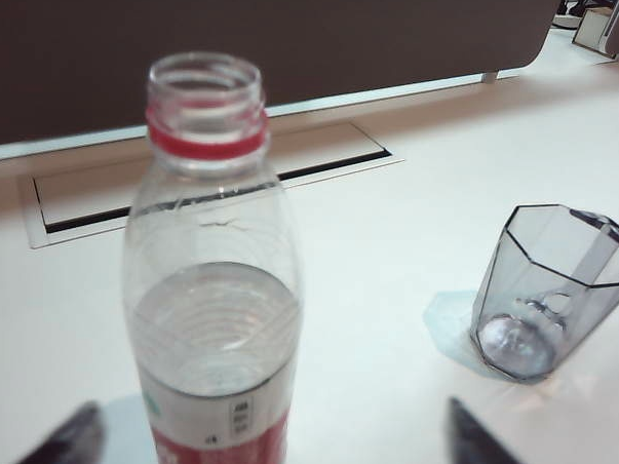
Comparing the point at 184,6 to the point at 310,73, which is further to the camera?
the point at 310,73

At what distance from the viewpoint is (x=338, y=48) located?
0.589m

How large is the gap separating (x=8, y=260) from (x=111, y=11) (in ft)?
0.795

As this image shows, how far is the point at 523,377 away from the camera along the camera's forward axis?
31.9cm

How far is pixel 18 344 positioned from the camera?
31.2 cm

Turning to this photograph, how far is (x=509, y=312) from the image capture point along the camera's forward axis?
298 mm

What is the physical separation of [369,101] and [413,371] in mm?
463

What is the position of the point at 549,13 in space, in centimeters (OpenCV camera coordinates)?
(38.5, -35.0, 74.7)

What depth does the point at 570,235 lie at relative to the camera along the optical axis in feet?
1.033

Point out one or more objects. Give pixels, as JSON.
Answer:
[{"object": "bottle", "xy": [211, 294]}]

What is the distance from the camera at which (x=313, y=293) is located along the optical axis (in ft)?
1.222

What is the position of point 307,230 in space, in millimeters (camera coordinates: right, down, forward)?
(-2, -1, 435)

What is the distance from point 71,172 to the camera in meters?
0.473

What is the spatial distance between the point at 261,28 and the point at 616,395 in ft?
1.562

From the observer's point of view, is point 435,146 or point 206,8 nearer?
point 206,8

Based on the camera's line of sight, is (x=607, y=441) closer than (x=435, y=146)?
Yes

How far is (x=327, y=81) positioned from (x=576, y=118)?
0.390 m

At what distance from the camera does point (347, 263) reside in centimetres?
40.4
